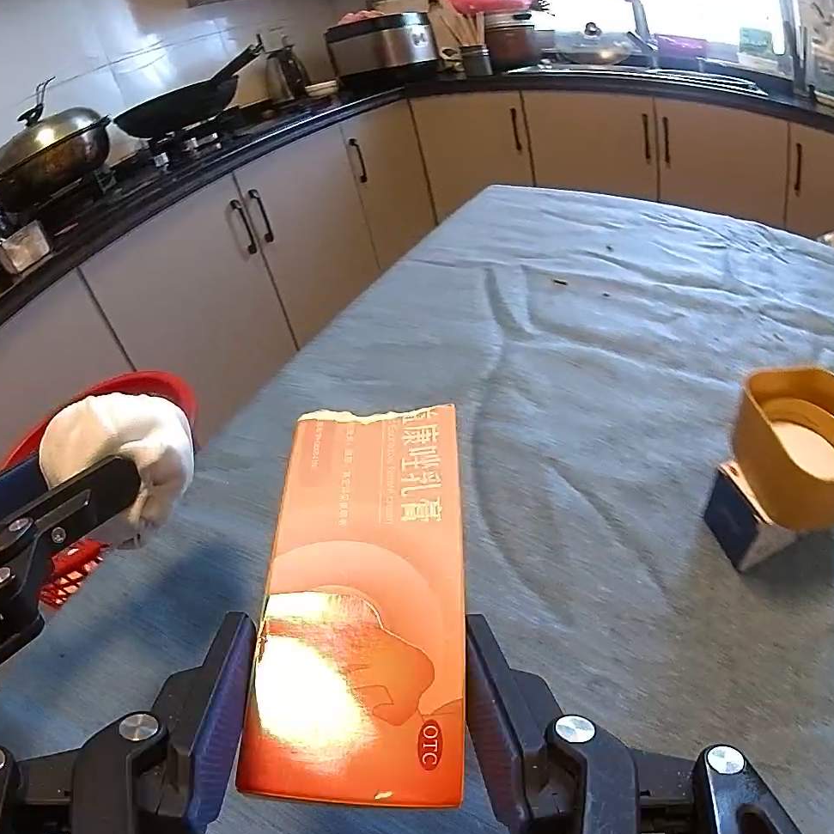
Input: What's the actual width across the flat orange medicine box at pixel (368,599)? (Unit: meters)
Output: About 0.046 m across.
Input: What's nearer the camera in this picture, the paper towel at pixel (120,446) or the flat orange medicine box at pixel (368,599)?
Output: The flat orange medicine box.
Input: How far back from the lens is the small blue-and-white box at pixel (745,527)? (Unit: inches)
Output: I'd say 6.7 in.
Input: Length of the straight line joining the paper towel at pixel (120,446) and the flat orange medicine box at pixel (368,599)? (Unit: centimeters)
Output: About 10.7 cm.
